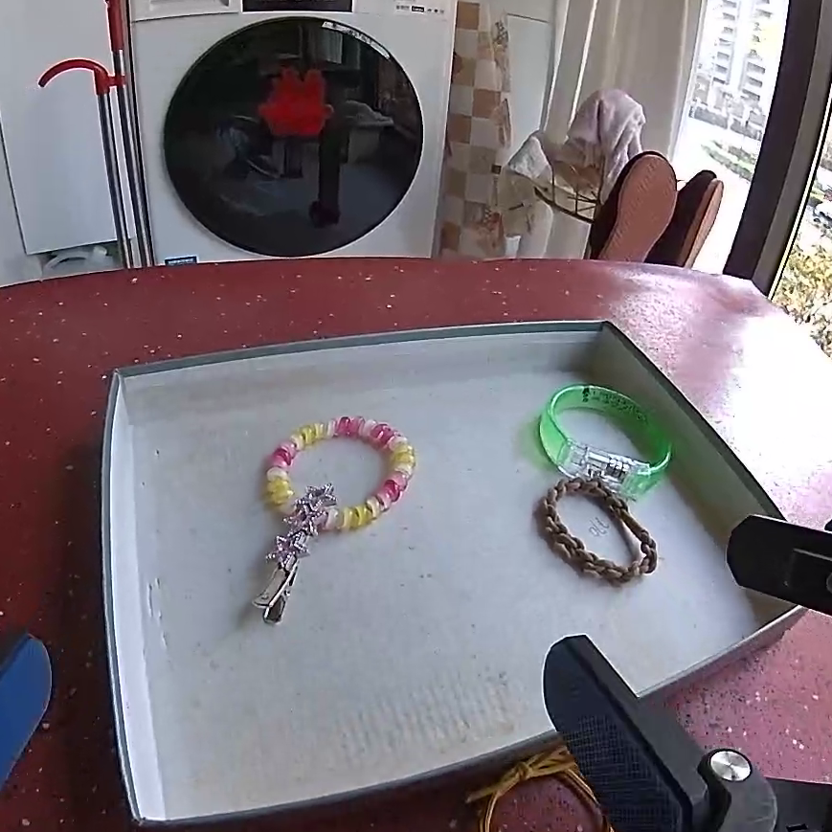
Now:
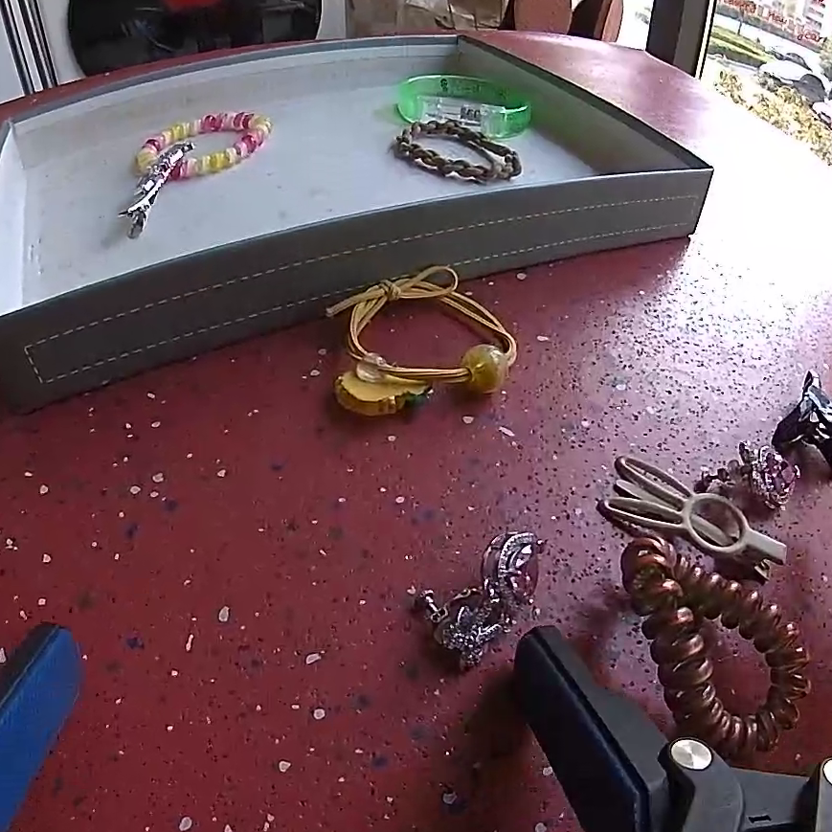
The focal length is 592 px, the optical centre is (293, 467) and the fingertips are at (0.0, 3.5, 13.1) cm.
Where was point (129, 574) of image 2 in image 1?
out of view
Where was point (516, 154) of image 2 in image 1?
[652, 537]
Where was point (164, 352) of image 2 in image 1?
[312, 819]
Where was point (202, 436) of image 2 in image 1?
out of view
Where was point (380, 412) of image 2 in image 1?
out of view
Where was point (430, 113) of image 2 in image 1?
[576, 461]
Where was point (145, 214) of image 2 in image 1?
[284, 600]
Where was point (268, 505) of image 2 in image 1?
out of view
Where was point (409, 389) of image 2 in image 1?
out of view
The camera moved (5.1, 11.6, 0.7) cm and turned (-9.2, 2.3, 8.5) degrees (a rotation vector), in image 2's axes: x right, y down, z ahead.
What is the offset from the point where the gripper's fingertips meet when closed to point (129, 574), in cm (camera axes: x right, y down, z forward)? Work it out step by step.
Match in image 1: out of view, so can't triangulate
Estimated depth: about 13.6 cm
Right of the camera: about -3.9 cm
Down from the camera: about 2.6 cm
From the fingertips = (right, down, depth) - fingertips = (-3.9, 2.6, 13.6) - (0.0, 3.5, 13.1) = (-3.9, -0.9, 0.5) cm
Between the fingers? maybe
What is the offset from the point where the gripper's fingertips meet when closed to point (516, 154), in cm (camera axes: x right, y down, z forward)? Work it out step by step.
Match in image 1: (652, 537)
Lens distortion: too large to triangulate
Estimated depth: about 22.7 cm
Right of the camera: about 10.1 cm
Down from the camera: about -14.1 cm
From the fingertips = (right, down, depth) - fingertips = (10.1, -14.1, 22.7) - (0.0, 3.5, 13.1) = (10.1, -17.6, 9.6) cm
Between the fingers? no
